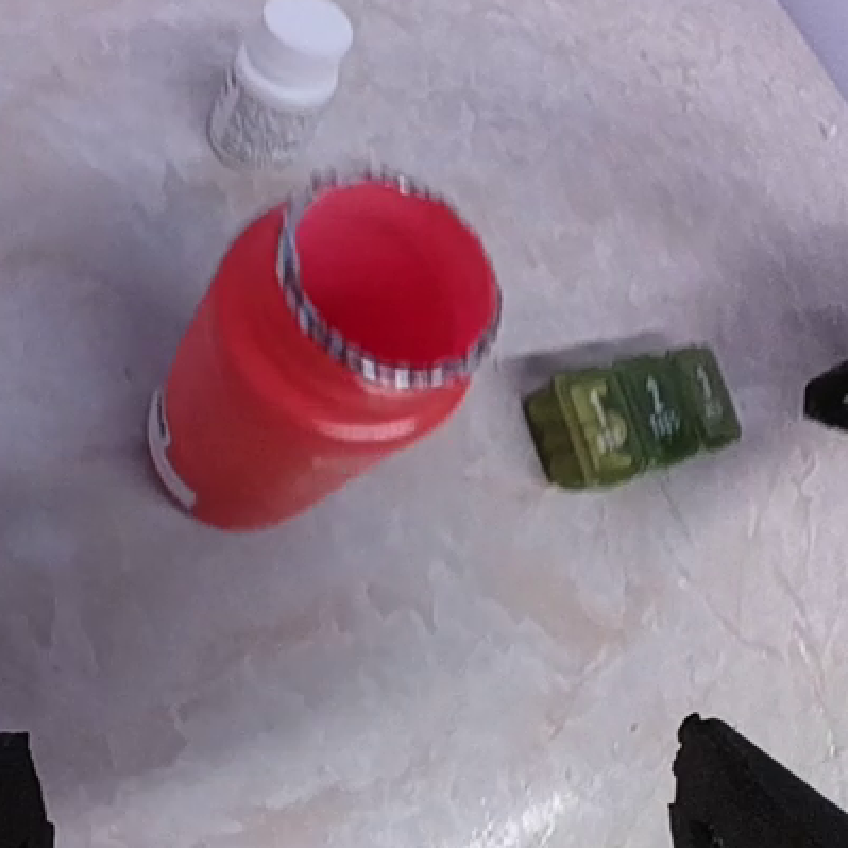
- With a depth crop keeping only points farther than some threshold, which of the white bottle @ 277,92 or the red bottle @ 385,330 could be kept while the other is removed?
- The white bottle.
- If they were exactly equal in size, which would fill less of the frame: the red bottle @ 385,330 or the white bottle @ 277,92?
- The white bottle.
- Is the white bottle @ 277,92 more or less of a hazard to an arm working on the left side of the view than to one on the right?
- More.
